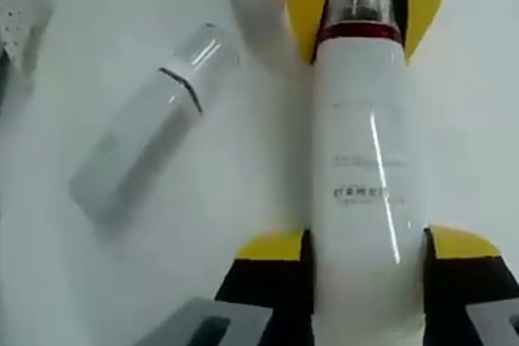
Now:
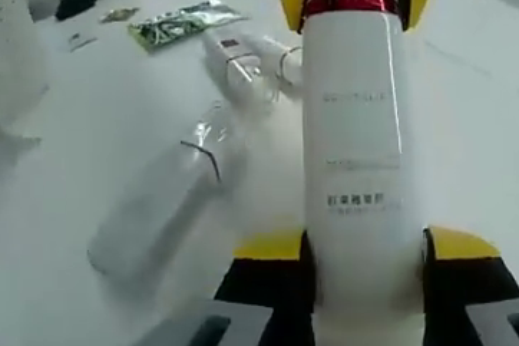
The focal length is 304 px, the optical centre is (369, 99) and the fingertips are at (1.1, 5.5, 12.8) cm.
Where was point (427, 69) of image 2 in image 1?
out of view
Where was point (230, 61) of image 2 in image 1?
out of view
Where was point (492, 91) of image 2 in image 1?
out of view
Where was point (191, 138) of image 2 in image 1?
[179, 65]
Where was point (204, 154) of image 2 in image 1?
[185, 87]
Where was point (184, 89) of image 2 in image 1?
out of view
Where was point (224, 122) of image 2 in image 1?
[219, 39]
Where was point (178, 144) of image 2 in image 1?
[162, 73]
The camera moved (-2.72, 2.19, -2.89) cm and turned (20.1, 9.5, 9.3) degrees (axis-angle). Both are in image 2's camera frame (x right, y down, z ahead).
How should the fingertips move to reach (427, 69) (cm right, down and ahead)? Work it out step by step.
In image 1: out of view, so can't triangulate
Estimated depth ≈ 32.4 cm
Right of the camera ≈ 6.3 cm
Down from the camera ≈ -3.3 cm
Offset = (right, down, depth) − fingertips = (6.3, -3.3, 32.4) − (1.1, 5.5, 12.8) = (5.2, -8.8, 19.6) cm
Would the fingertips close on that exact spot? no
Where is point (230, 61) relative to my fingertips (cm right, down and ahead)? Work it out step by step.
In image 1: out of view, so can't triangulate
Estimated depth ≈ 22.4 cm
Right of the camera ≈ -11.2 cm
Down from the camera ≈ -3.1 cm
Offset = (right, down, depth) − fingertips = (-11.2, -3.1, 22.4) − (1.1, 5.5, 12.8) = (-12.3, -8.6, 9.6) cm
Would the fingertips close on that exact spot? no
